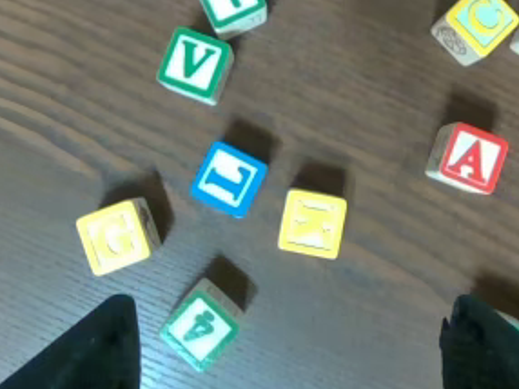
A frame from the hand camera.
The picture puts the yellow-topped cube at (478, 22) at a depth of 31 cm.
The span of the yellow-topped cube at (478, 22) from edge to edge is 4 cm.
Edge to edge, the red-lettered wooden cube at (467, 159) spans 3 cm.
